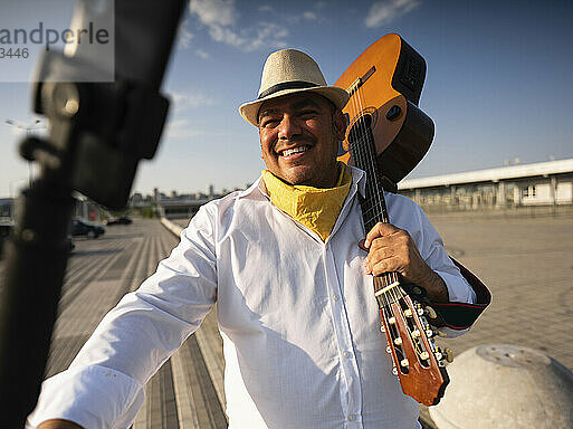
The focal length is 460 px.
**Question:** I wonder if the acoustic guitar seen at (385, 164) is further away from the camera than the guitar headstock seen at (413, 346).
**Answer:** Yes

**Question:** what is distance between the straw hat seen at (290, 82) and the acoustic guitar seen at (385, 164)
I need it in cm.
**Answer:** 34 cm

**Question:** If I'm looking through this camera, how far away is the straw hat seen at (290, 82) (cm)?
**Answer:** 103 cm

**Question:** What's the camera's distance to the spot at (266, 226) (cm)?
**Answer:** 103 cm

**Question:** What is the depth value of the spot at (328, 382) (cm)?
**Answer:** 91 cm

**Question:** Could you estimate how far the spot at (418, 278) is from the camera (cm)?
**Answer:** 92 cm

